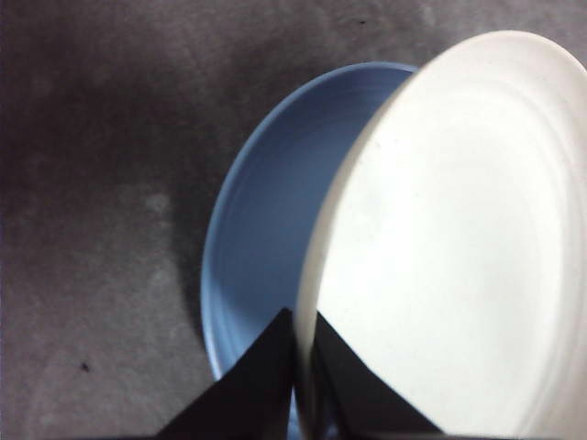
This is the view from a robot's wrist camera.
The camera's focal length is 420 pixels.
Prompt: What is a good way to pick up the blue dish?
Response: Grip its rim gently and lift slowly.

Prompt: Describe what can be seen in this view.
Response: A white plate is close to the camera, tilted, with dark gripper fingers at its edge. Behind it is a blue plate lying on a dark, mottled grey surface.

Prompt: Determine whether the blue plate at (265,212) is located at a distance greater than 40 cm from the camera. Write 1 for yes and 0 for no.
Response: 0

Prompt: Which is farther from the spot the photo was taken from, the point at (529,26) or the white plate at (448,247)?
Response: The point at (529,26)

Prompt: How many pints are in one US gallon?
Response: 8 pints

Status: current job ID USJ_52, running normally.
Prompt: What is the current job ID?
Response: USJ_52

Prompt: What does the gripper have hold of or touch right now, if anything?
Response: It is gripping the rim of a white plate.

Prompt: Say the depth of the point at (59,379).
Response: 15.8 cm

